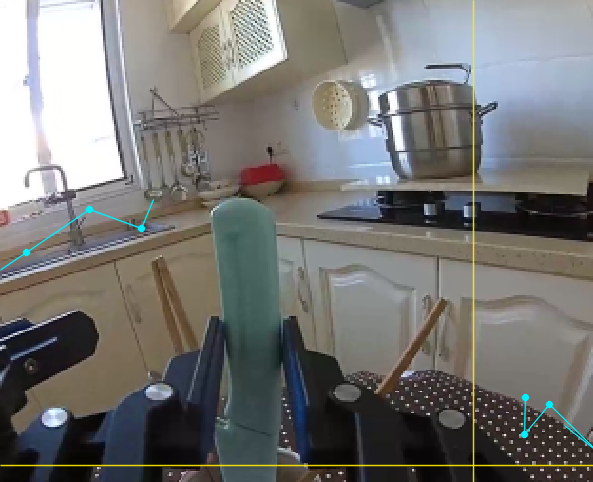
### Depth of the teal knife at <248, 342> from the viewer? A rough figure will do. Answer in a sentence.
The camera sees the teal knife at <248, 342> at a depth of 11cm.

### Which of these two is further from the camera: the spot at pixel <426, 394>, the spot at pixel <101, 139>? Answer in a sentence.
From the camera's viewpoint, the farther of the spot at pixel <426, 394> and the spot at pixel <101, 139> is the spot at pixel <101, 139>.

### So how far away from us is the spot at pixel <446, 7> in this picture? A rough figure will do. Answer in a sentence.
The distance from the camera to the spot at pixel <446, 7> is 92cm.

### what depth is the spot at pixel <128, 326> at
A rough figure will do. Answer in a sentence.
The spot at pixel <128, 326> is at a depth of 105cm.

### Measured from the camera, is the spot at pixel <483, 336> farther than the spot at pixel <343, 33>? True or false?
false

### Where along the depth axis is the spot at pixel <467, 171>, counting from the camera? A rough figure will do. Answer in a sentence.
The spot at pixel <467, 171> is at a depth of 82cm.

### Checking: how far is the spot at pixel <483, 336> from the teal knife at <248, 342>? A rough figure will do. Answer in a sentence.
The straight-line distance between the spot at pixel <483, 336> and the teal knife at <248, 342> is 64cm.

